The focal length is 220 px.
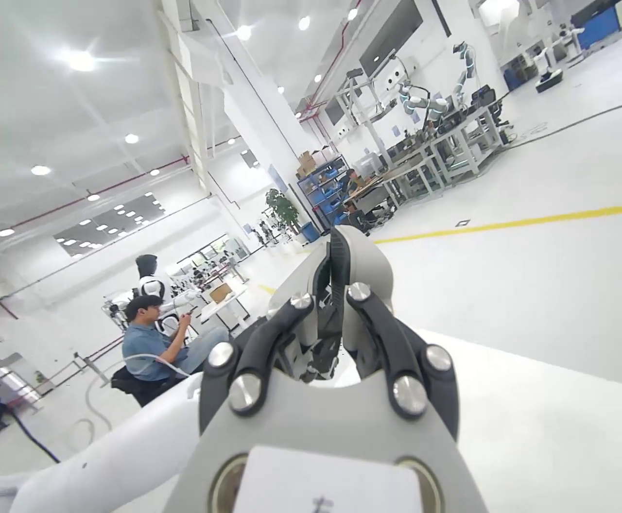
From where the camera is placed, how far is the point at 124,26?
332.7 centimetres

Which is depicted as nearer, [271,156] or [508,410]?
[508,410]

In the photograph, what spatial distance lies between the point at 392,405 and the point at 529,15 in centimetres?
752.4

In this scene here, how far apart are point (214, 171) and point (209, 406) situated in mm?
7207

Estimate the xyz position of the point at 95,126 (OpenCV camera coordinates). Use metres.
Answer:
(-4.477, -2.174, 4.130)

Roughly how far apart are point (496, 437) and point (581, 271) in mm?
1449

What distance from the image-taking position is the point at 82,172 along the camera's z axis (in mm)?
4593

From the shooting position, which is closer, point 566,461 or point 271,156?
point 566,461

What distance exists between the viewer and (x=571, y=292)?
113.1 centimetres

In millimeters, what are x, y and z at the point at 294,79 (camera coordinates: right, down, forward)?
(-966, -4426, 5938)

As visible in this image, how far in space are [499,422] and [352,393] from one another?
1.428 feet

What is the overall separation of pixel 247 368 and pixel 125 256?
7212 millimetres

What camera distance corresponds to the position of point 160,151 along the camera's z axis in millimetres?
5645

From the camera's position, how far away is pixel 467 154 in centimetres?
327.7

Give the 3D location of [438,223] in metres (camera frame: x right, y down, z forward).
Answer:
(1.356, -0.211, 2.697)

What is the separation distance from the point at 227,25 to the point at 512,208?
5.392 meters

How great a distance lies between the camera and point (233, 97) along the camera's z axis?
14.005 feet

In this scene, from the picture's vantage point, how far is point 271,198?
563.0cm

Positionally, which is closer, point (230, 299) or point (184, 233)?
point (230, 299)

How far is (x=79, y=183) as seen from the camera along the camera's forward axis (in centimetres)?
471.1

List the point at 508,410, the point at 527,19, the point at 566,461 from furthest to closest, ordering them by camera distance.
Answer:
1. the point at 527,19
2. the point at 508,410
3. the point at 566,461

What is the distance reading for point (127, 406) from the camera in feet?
8.990

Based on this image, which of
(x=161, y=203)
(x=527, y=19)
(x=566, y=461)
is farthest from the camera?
(x=161, y=203)
